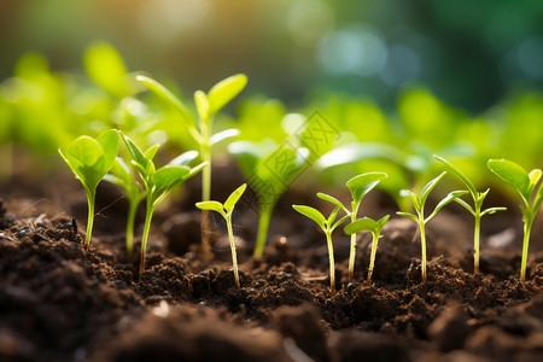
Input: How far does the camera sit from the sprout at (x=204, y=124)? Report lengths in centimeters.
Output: Approximately 31.3 cm.
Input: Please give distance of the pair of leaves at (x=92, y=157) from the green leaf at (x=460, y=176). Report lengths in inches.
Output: It's about 5.6 in.
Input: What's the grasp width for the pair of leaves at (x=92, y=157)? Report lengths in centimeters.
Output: I'd estimate 2.3 cm.
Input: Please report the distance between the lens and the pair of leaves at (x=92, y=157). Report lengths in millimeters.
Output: Maybe 254 mm.
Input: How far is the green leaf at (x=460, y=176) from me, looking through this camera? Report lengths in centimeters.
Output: I'd estimate 25.7 cm.
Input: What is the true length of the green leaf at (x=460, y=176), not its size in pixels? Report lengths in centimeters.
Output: I'd put the green leaf at (x=460, y=176) at 2.3 cm.
